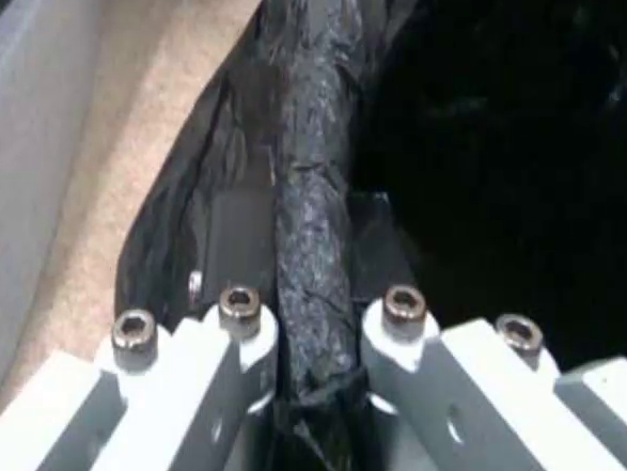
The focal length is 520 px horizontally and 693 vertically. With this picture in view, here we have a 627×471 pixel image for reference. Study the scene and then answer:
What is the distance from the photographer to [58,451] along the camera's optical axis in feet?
0.234

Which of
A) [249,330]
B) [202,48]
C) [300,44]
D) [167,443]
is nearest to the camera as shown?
[167,443]

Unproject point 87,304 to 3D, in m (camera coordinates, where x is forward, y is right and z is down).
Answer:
(0.501, -0.227, 0.052)

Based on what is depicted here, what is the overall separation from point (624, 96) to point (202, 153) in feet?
0.465

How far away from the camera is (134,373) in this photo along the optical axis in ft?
0.285

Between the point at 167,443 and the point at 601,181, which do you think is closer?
the point at 167,443

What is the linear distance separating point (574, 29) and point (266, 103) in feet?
0.359

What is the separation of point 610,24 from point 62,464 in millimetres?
181

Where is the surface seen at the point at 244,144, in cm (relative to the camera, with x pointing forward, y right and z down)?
(13.2, -1.8, -1.8)

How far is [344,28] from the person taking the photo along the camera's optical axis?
0.115 metres

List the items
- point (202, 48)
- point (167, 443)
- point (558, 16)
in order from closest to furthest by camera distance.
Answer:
point (167, 443)
point (558, 16)
point (202, 48)

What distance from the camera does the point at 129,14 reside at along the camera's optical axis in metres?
0.835

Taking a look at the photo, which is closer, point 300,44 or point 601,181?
point 300,44

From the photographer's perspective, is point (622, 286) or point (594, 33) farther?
point (622, 286)

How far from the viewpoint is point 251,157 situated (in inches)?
5.07

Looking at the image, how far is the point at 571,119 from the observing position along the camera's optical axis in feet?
0.631

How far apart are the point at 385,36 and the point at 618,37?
97 mm

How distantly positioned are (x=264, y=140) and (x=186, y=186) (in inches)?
1.22

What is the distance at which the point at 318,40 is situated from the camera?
0.375 ft

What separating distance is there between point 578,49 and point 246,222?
13.1 cm

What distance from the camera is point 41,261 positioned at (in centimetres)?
50.5

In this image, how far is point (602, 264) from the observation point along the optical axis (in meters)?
0.214

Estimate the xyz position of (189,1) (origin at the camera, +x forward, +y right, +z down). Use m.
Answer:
(0.852, -0.213, -0.301)
